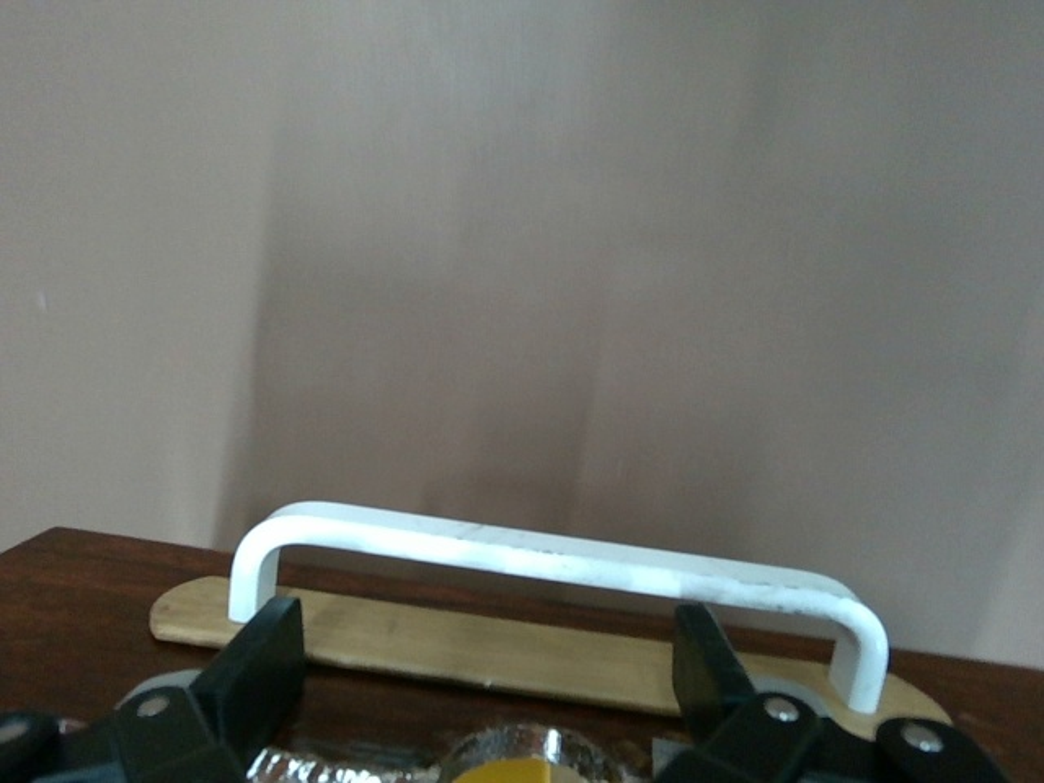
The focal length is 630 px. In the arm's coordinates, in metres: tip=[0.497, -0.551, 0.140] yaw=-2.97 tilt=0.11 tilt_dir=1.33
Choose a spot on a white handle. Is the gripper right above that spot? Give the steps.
White handle: pixel (555, 563)
Where the gripper would land: (519, 467)
Gap right in the picture ≈ 0.018 m
Gap up in the picture ≈ 0.022 m, after correcting for the viewing angle (in raw pixels, the point is below the landing spot)
Picture right, in the arm's axes = (cos(yaw), sin(yaw)) = (cos(-2.97), sin(-2.97)) = (-0.985, -0.171)
Picture up, in the arm's axes = (-sin(yaw), cos(yaw)) = (0.171, -0.985)
Move = gap right × picture right + gap up × picture up = 0.018 × (-0.985, -0.171) + 0.022 × (0.171, -0.985) = (-0.014, -0.025) m
New position = tip + move = (0.497, -0.551) + (-0.014, -0.025) = (0.483, -0.576) m
Length of the move = √((-0.014)² + (-0.025)²) = 0.029 m
Lined up (within 0.02 m)? 0.029 ≥ 0.02, so no
